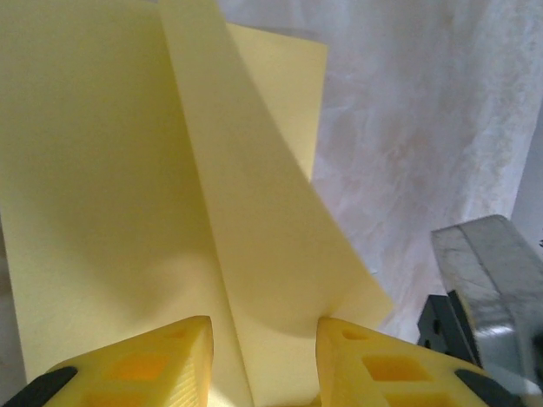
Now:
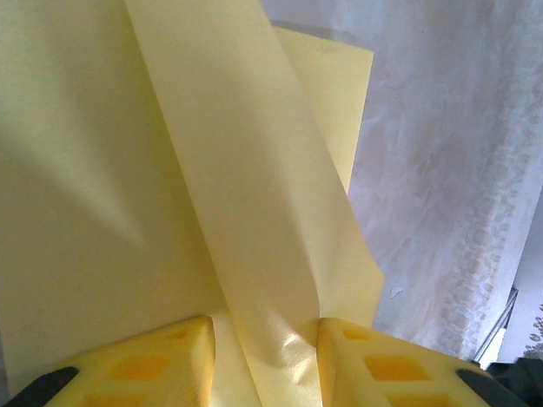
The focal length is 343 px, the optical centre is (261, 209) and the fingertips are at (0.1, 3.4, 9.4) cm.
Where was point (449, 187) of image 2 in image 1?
[420, 177]
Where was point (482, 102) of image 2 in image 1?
[448, 102]
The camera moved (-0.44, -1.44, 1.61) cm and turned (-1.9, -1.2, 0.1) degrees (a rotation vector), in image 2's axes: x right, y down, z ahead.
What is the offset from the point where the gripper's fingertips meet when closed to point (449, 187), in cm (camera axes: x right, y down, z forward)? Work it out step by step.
Match in image 1: (420, 177)
Lens distortion: small
Corrected for the turn = (420, 177) rotated by (1.9, 1.2, -0.1) degrees = (429, 165)
Parallax in y = 165 - 187 = -22 px
Pixels from centre = 165 - 209 = -44 px
Depth = (focal length * move down - pixels from centre * move ahead) / parallax = (343 * (-1.44) - (-44) * 1.61) / (-22) = (-493.92 - (-70.84)) / (-22) = -423.08 / (-22) = 19.2 cm
Right of the camera = (x - centre x) * depth / focal length = (449 - 261) * 19.2 / 343 = 10.5 cm
Down from the camera = (y - centre y) * depth / focal length = (187 - 209) * 19.2 / 343 = -1.2 cm
From the fingertips = (right, down, depth) - fingertips = (10.5, -1.2, 19.2) - (0.1, 3.4, 9.4) = (10.4, -4.6, 9.8) cm
If I closed now, would that point be between the fingertips? no
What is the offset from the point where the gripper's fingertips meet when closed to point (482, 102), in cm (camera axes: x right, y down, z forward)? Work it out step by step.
Match in image 1: (448, 102)
Lens distortion: small
Corrected for the turn = (448, 102) rotated by (1.9, 1.2, -0.1) degrees = (459, 88)
Parallax in x = 459 - 482 = -23 px
Pixels from centre = 459 - 261 = 198 px
Depth = (focal length * move right - pixels from centre * move ahead) / parallax = (343 * (-0.44) - 198 * 1.61) / (-23) = (-150.92 - 318.78) / (-23) = -469.7 / (-23) = 20.4 cm
Right of the camera ~ 13.3 cm
Down from the camera ~ -6.4 cm
From the fingertips = (right, down, depth) - fingertips = (13.3, -6.4, 20.4) - (0.1, 3.4, 9.4) = (13.2, -9.8, 11.0) cm
If I closed now, would that point be between the fingertips? no
